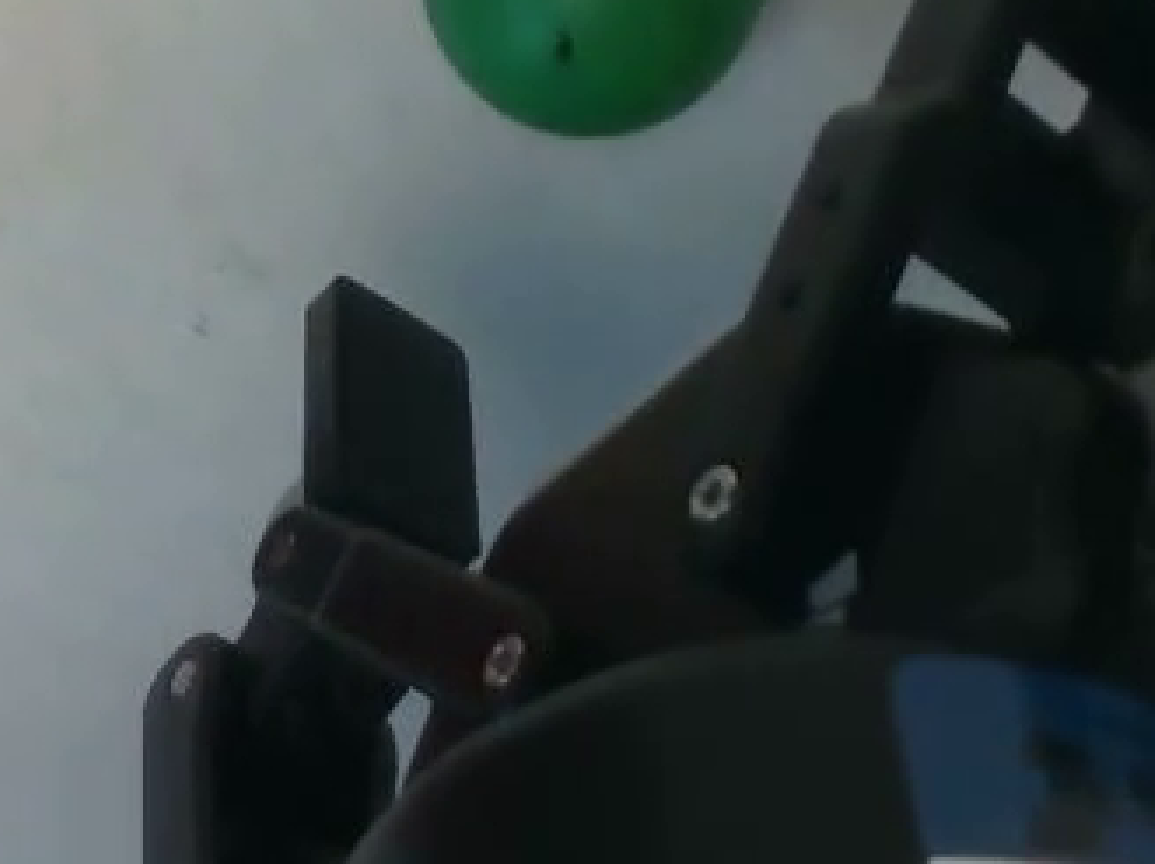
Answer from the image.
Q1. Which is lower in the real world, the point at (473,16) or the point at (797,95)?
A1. the point at (797,95)

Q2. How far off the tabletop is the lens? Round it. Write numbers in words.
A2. twenty-five centimetres

